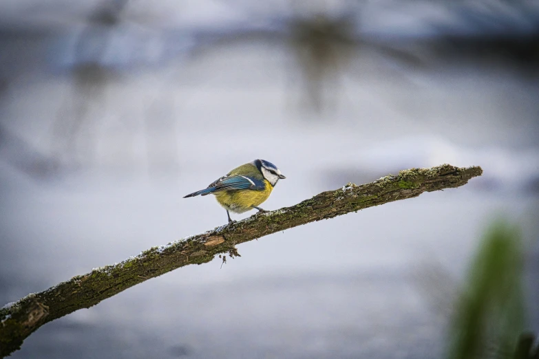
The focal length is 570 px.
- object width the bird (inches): 2.3
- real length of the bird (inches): 4.4
